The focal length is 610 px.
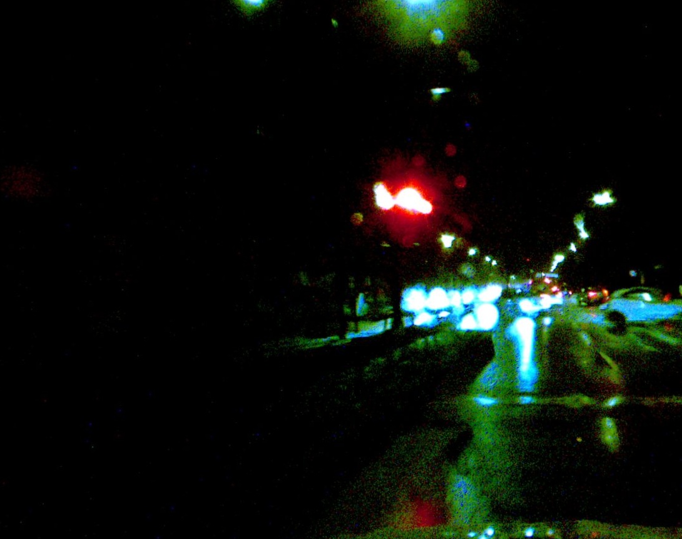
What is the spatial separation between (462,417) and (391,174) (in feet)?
21.3

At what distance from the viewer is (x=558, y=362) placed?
12.2m

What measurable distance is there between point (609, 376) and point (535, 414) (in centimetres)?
352

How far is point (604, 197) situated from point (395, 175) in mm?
50821

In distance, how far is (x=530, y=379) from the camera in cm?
985

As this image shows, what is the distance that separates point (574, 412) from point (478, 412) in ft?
4.00

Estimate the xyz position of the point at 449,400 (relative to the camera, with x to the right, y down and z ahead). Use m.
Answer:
(1.53, 1.85, 8.60)

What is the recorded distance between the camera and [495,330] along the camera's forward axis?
72.4ft

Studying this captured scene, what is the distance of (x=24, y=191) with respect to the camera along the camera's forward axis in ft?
14.9

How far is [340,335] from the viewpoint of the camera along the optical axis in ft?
63.0

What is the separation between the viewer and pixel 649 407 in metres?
7.07

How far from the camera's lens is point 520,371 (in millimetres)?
11041

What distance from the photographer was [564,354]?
1347cm

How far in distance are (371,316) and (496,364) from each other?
8.66m

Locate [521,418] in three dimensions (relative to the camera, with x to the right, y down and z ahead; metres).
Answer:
(2.13, 1.77, 6.99)

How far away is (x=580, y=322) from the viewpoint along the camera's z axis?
79.8ft

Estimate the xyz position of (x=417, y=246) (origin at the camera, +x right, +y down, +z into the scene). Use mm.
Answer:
(1525, -458, 12335)

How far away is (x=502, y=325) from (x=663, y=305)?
22.2 feet
